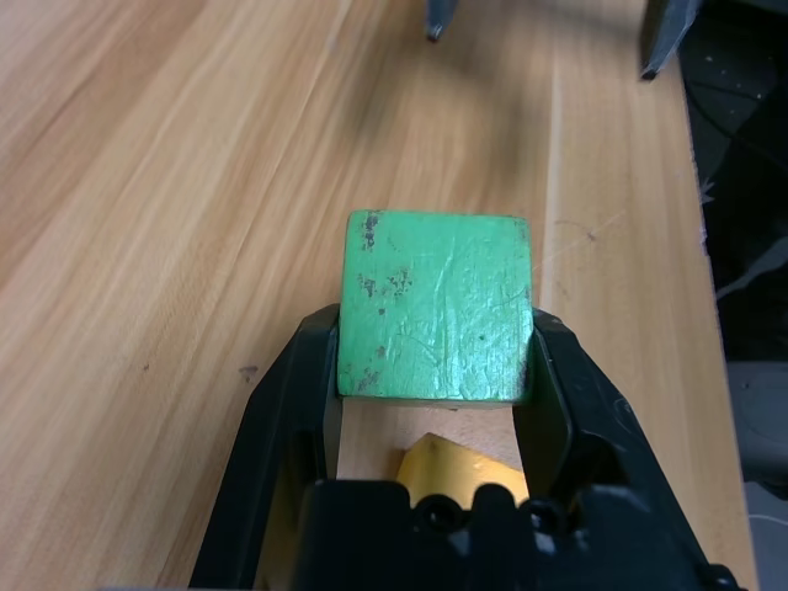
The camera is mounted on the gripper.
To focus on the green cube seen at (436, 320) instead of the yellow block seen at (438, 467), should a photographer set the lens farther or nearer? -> Nearer.
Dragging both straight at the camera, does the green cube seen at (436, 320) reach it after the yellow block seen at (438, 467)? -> No.
